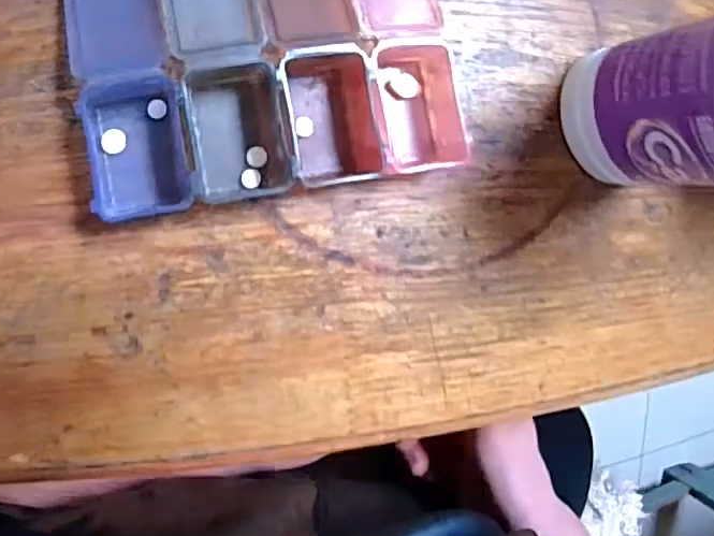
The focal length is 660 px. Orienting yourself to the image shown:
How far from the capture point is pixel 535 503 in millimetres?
371

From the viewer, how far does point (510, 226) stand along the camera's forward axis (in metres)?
0.229

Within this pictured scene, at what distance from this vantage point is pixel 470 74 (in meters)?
0.218

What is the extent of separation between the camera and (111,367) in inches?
7.57

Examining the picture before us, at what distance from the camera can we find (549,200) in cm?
23.4

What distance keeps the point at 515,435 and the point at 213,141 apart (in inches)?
10.58

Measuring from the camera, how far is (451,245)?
0.223 m

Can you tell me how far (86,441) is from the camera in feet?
0.631

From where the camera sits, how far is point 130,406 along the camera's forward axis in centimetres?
19.5

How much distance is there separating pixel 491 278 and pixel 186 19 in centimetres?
13.2

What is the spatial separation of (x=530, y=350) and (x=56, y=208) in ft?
0.557

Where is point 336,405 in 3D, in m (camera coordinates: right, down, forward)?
(-0.006, 0.045, 0.216)

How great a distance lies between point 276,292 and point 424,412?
0.068 m

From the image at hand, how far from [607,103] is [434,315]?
0.303 ft

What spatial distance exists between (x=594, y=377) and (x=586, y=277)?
0.040 m

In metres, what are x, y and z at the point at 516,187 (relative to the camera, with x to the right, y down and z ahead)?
(0.057, -0.028, 0.229)

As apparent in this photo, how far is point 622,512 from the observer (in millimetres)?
666

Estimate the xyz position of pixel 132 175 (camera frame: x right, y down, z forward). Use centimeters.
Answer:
(-6.6, -2.8, 18.7)
